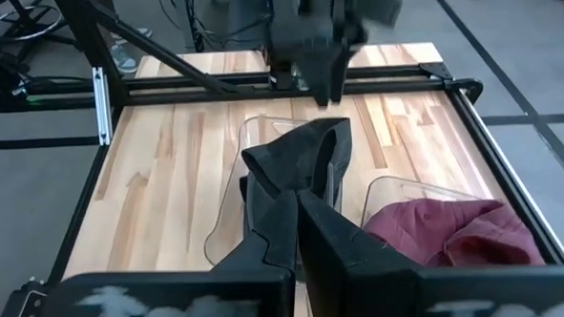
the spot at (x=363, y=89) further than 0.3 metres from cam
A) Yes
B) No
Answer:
A)
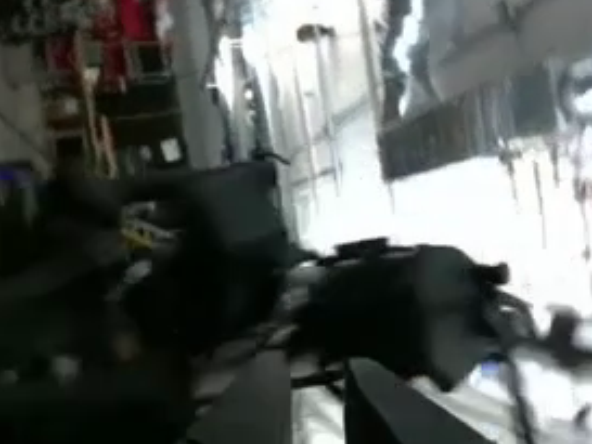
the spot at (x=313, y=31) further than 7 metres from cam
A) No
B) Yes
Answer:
A)
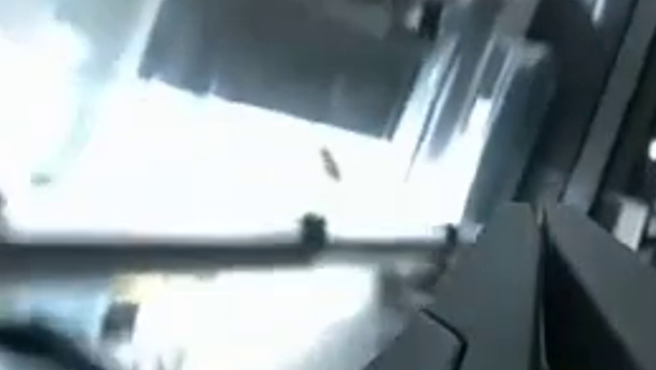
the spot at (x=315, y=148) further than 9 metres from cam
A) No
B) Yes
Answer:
A)
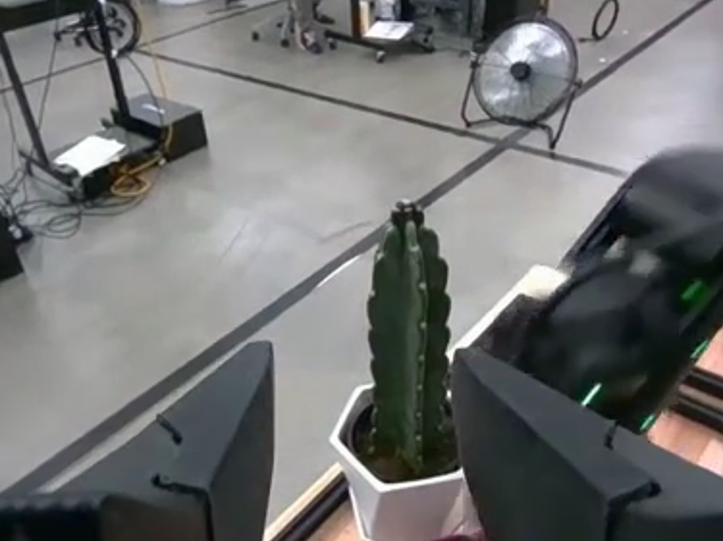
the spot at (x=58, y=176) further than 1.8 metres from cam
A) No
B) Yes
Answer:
B)
